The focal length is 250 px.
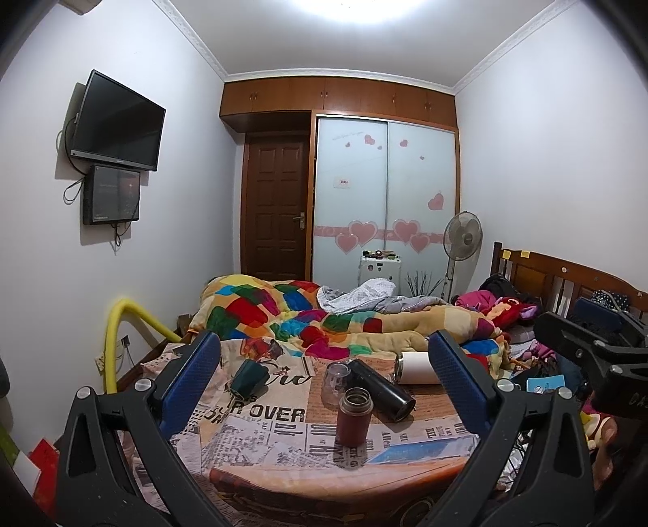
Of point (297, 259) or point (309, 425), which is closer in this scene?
point (309, 425)

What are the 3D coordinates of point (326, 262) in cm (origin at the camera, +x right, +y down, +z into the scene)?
(1.3, 1.6, 246.3)

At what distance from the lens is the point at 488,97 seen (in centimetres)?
147.1

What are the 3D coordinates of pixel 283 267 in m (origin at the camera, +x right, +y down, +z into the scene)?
(-0.525, 0.076, 3.090)

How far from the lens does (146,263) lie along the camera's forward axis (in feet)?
4.348

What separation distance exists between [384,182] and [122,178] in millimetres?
2187

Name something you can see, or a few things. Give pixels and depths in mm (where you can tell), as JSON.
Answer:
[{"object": "black flask", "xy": [380, 388], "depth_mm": 474}, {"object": "colourful blanket", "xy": [324, 320], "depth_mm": 1093}, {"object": "clear glass", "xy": [334, 382]}, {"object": "brown flask", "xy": [353, 417], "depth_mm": 349}, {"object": "yellow padded rail", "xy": [111, 344]}, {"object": "white cup", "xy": [417, 367], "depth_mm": 524}]

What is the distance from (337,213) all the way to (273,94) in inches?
57.17

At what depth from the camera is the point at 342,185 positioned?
7.692 ft

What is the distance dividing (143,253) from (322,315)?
1.208 m

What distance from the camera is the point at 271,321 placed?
1023 mm

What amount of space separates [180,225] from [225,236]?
1.025m

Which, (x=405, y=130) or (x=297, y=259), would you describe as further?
(x=297, y=259)

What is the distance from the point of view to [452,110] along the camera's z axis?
2119mm

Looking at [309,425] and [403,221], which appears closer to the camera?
[309,425]

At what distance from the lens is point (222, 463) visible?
0.309 meters

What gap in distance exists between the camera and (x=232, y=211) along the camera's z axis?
9.711ft

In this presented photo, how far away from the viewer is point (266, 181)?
2.928 m
